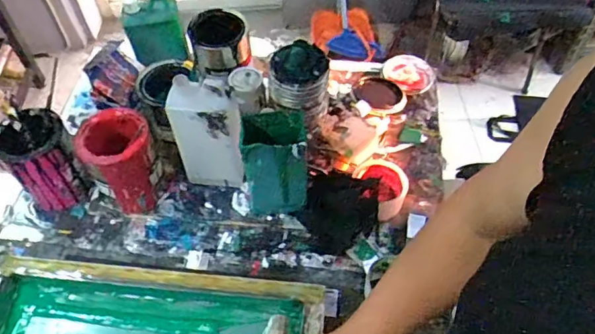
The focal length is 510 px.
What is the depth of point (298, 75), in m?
0.84
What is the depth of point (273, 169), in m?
0.76
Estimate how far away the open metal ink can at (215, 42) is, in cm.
92.0
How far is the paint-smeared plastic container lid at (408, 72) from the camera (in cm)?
107.6
